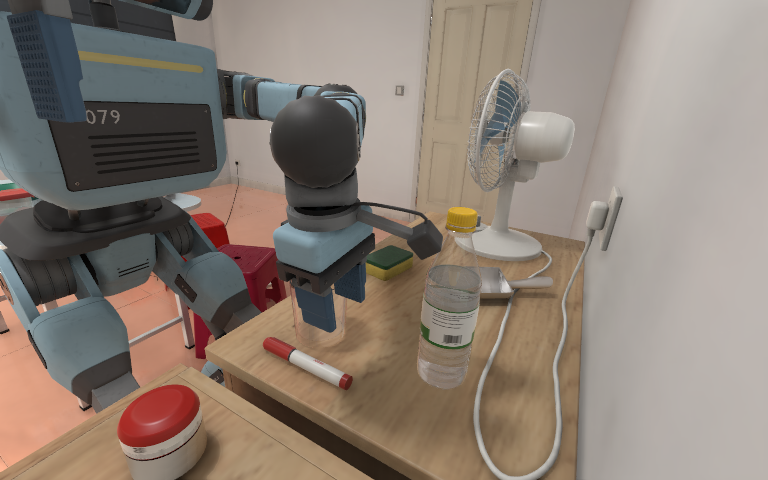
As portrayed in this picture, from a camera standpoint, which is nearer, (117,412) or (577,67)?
(117,412)

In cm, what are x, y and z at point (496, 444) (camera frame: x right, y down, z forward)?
(11.5, 20.8, 34.8)

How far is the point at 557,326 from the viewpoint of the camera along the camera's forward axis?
54.5 cm

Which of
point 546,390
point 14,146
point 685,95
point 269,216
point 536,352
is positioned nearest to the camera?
point 685,95

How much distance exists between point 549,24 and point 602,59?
453 mm

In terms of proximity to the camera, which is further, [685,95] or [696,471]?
[685,95]

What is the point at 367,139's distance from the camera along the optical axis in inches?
137.79

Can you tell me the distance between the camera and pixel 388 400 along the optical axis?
0.39 metres

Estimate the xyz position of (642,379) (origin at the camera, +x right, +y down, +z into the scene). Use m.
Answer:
(0.165, 0.089, 0.217)

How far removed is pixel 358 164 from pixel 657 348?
11.726ft

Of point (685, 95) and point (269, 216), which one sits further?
point (269, 216)

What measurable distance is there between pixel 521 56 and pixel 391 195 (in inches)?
64.98

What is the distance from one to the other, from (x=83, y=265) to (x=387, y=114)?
114.36 inches

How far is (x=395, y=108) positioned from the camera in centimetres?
325.0

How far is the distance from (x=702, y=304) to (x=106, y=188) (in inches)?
32.80

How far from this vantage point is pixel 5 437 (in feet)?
3.83

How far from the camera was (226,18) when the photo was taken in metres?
3.93

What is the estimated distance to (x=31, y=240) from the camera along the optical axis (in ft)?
2.39

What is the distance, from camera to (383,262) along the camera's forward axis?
26.06 inches

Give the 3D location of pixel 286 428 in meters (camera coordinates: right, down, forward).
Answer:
(-0.101, 0.195, 0.354)

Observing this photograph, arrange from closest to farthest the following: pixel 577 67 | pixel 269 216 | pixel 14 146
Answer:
pixel 14 146
pixel 577 67
pixel 269 216

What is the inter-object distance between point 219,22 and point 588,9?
3844 mm

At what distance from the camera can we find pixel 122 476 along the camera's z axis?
0.30m
